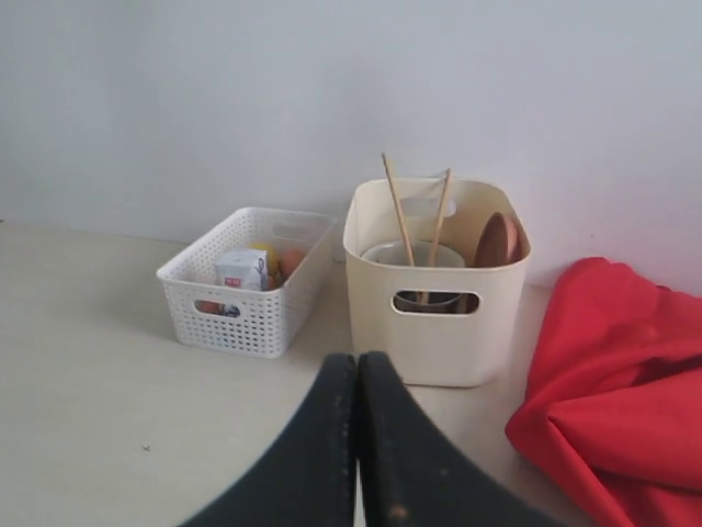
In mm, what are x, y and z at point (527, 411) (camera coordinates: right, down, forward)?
(143, 134, 435)

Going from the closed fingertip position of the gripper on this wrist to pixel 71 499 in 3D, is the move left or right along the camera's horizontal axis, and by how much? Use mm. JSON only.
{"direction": "left", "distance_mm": 220}

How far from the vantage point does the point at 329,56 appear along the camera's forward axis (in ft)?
2.196

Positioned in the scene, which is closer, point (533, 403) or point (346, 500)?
point (346, 500)

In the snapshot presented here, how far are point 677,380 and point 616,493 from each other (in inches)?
4.27

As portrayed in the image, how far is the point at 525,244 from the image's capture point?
51.4 cm

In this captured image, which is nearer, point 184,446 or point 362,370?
point 362,370

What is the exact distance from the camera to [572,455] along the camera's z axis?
0.397 m

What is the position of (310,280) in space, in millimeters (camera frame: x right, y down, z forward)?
(-45, 45, 647)

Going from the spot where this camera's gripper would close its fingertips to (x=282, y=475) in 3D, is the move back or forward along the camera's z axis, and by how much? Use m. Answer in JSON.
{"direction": "back", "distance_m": 0.048}

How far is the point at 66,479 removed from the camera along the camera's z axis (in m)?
0.449

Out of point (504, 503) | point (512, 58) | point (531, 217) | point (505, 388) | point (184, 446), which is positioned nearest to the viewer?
point (504, 503)

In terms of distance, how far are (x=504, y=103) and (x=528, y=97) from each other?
2.7 cm

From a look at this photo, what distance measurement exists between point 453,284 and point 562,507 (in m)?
0.189

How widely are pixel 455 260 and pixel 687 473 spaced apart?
336 millimetres

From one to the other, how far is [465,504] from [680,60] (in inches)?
24.97

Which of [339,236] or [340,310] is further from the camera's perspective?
[339,236]

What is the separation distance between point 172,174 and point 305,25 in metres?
0.313

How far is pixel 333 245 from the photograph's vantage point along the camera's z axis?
0.758 m

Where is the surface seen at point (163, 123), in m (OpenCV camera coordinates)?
(-0.268, -0.173, 0.788)

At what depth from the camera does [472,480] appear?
7.0 cm

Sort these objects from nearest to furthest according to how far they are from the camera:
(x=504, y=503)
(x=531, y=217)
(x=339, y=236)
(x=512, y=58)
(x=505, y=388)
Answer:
(x=504, y=503), (x=505, y=388), (x=512, y=58), (x=531, y=217), (x=339, y=236)

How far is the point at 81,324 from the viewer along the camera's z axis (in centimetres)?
66.5

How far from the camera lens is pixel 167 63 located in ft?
2.432

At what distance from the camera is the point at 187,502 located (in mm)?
425

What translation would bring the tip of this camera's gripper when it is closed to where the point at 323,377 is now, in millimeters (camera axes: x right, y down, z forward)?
(-6, -8, -17)

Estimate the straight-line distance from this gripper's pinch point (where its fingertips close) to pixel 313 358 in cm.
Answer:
48.1
